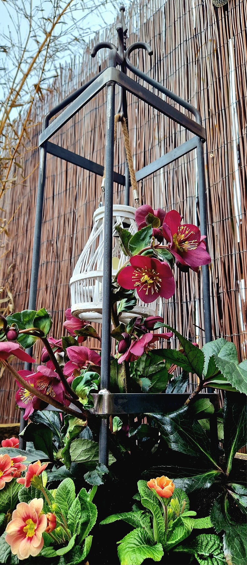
Measure how far the dark green serrated leaf @ column 184, row 434 and the hanging rope @ column 128, row 157 are from each other. Use a full sentence. The dark green serrated leaf @ column 184, row 434 and the hanging rope @ column 128, row 157 are 20.3 inches apart.
camera to the dark green serrated leaf @ column 184, row 434 distance pls
Use a full sentence. The dark green serrated leaf @ column 184, row 434 has a depth from the camera of 20.0 inches.
Tell me the distance from the viewpoint to pixel column 227, row 97. Use a full sentence. As far as I can tell, pixel column 227, row 97 is 35.5 inches from the camera.
Would you say the hanging rope sits under 41 inches away from the camera? (yes/no) yes
What's the range from the camera to pixel column 183, row 85? Use a full sentence. Looking through the camera, pixel column 183, row 85 is about 40.4 inches away.
Given pixel column 171, row 20 and pixel column 222, row 7, return the one closer to the camera. Use a full sentence. Between pixel column 222, row 7 and pixel column 171, row 20, the nearer to the camera turns out to be pixel column 222, row 7.
How far is pixel column 222, row 7 away from pixel column 171, row 20? Use a full sentence. The direct distance between pixel column 222, row 7 and pixel column 171, row 20 works out to 7.6 inches.
